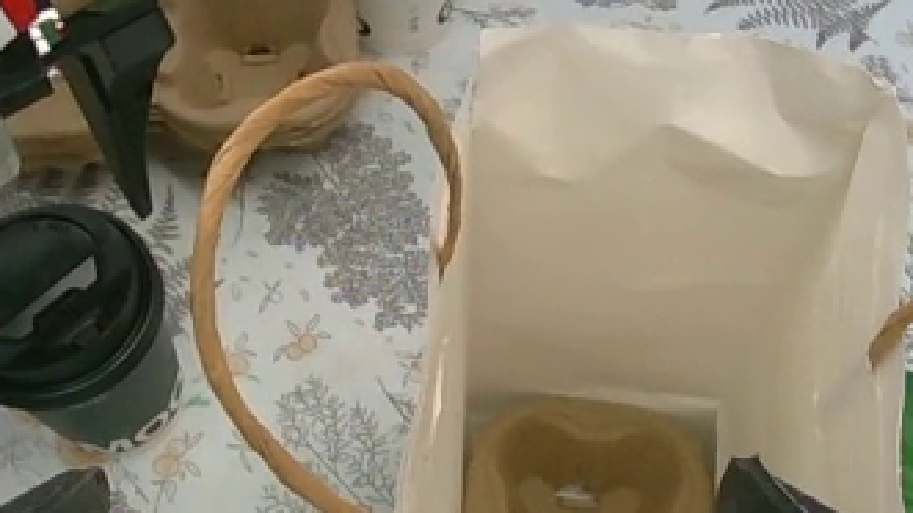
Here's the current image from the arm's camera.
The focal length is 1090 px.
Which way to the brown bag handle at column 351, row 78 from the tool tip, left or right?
left
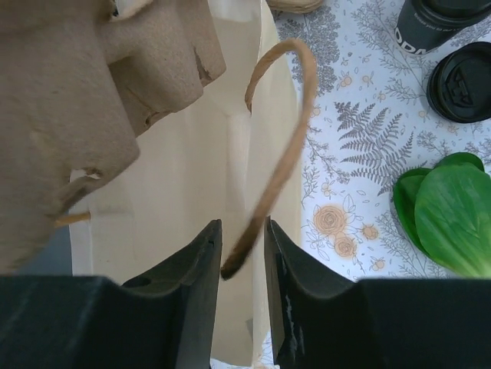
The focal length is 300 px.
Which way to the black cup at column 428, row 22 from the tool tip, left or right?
right
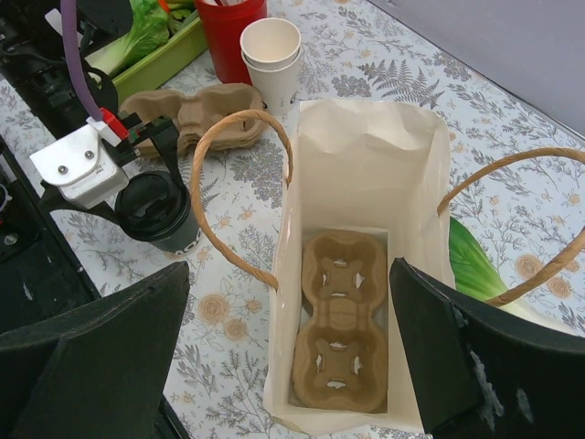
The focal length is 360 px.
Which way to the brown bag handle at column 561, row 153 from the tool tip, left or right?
right
